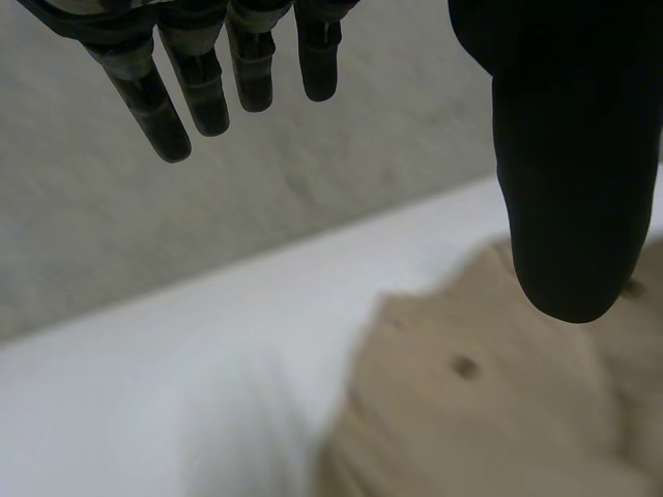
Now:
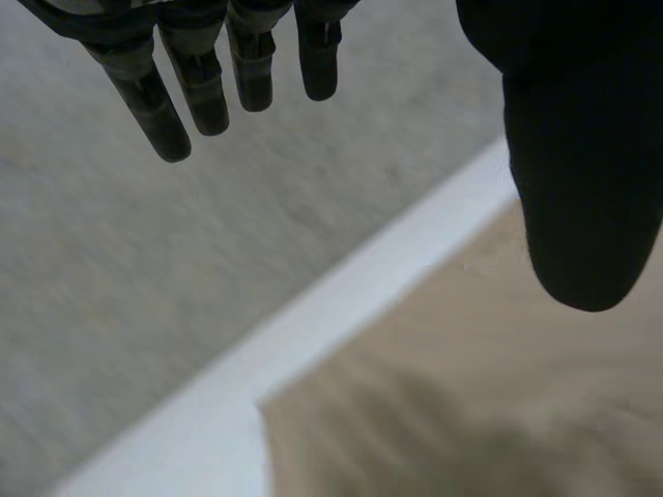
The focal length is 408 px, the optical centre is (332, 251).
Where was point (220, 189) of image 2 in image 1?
[235, 136]
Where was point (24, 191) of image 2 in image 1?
[56, 73]
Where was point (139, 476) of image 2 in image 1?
[87, 360]
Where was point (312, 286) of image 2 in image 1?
[285, 249]
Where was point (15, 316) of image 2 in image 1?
[12, 184]
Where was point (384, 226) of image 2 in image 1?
[366, 219]
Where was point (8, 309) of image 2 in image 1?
[8, 175]
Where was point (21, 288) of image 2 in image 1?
[25, 161]
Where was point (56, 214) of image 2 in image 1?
[79, 106]
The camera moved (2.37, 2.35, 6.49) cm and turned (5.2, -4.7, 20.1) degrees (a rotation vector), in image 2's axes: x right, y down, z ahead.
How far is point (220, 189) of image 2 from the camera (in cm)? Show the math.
Match in image 1: (235, 136)
Lens distortion: small
Without the rotation = (235, 136) rotated by (-5.2, 4.7, -20.1) degrees = (245, 209)
Disparity in x = 245 - 220 = 25 px
Pixels from centre = 245 - 332 = -87 px
Depth = (focal length × move right - pixels from centre × move ahead) / disparity = (408 × 2.37 - (-87) × 6.49) / 25 = (966.96 - (-564.63)) / 25 = 1531.59 / 25 = 61.3 cm
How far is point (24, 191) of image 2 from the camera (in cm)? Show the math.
Match in image 1: (56, 73)
Lens distortion: small
Without the rotation = (56, 73) rotated by (-5.2, 4.7, -20.1) degrees = (73, 214)
Disparity in x = 73 - 24 = 49 px
Pixels from centre = 73 - 332 = -259 px
Depth = (focal length × move right - pixels from centre × move ahead) / disparity = (408 × 2.37 - (-259) × 6.49) / 49 = (966.96 - (-1680.91)) / 49 = 2647.87 / 49 = 54.0 cm
